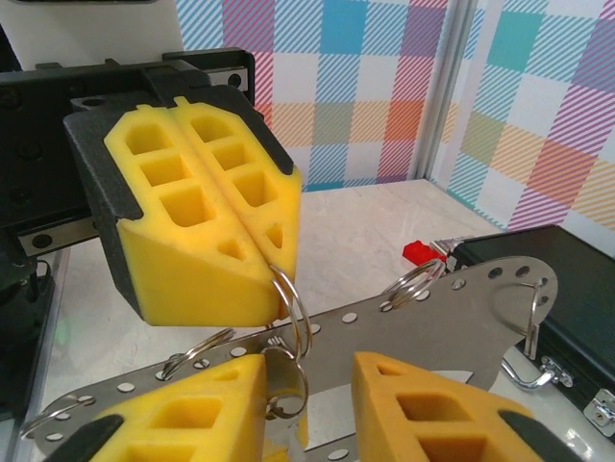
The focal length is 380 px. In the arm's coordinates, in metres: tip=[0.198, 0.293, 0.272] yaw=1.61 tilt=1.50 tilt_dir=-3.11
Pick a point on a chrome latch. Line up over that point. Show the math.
Chrome latch: at (599, 411)
Spot straight below the gripper: below the image
Offset right in the image: about 0.297 m
Offset up in the image: about 0.157 m
Image right, in the arm's axes = (cos(yaw), sin(yaw)) = (cos(1.61), sin(1.61)) = (-0.039, 0.999)
Image up, in the arm's axes = (-sin(yaw), cos(yaw)) = (-0.999, -0.039)
Move = offset right * image right + offset up * image up = 0.297 * (-0.039, 0.999) + 0.157 * (-0.999, -0.039) = (-0.168, 0.291) m
Goal = tip + move = (0.198, 0.293) + (-0.168, 0.291) = (0.030, 0.584) m
Length of the move = sqrt((-0.168)^2 + 0.291^2) = 0.336 m
Lined up before the move (within 0.02 m)? 0.336 >= 0.02, so no
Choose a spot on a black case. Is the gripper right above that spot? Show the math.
Black case: at (578, 331)
Spot straight below the gripper: below the image
Offset right in the image: about 0.299 m
Offset up in the image: about 0.219 m
Image right, in the arm's axes = (cos(yaw), sin(yaw)) = (cos(1.61), sin(1.61)) = (-0.039, 0.999)
Image up, in the arm's axes = (-sin(yaw), cos(yaw)) = (-0.999, -0.039)
Move = offset right * image right + offset up * image up = 0.299 * (-0.039, 0.999) + 0.219 * (-0.999, -0.039) = (-0.230, 0.290) m
Goal = tip + move = (0.198, 0.293) + (-0.230, 0.290) = (-0.032, 0.583) m
Length of the move = sqrt((-0.230)^2 + 0.290^2) = 0.370 m
Lined up (within 0.02 m)? 0.370 >= 0.02, so no
